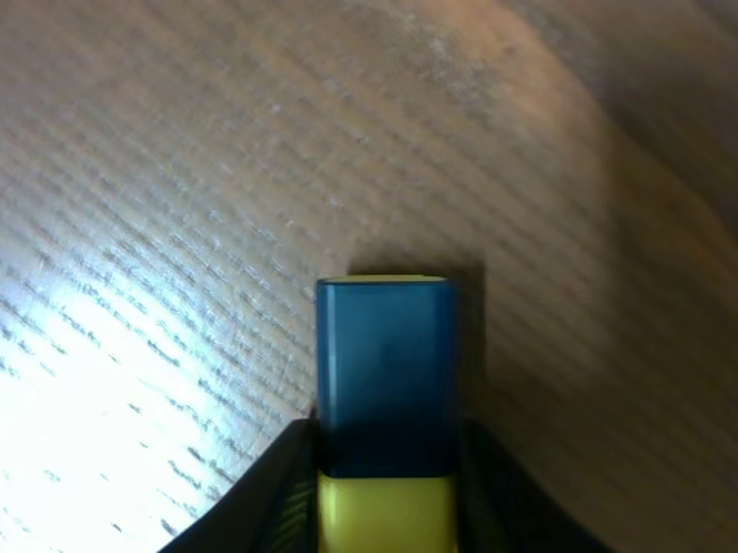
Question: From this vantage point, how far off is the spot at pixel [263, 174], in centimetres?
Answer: It's 9.9 cm away.

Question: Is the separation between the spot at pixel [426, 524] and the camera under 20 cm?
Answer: Yes

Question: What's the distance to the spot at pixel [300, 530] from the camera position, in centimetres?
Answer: Roughly 8.1 cm from the viewpoint.

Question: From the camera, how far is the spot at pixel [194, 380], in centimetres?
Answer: Maybe 10.0 cm.

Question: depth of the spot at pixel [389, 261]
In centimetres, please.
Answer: I'd say 9.9 cm.

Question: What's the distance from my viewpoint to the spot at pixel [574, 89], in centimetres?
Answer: 9.8 cm.

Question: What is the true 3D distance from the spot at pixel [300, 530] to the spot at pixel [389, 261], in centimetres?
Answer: 5.0 cm

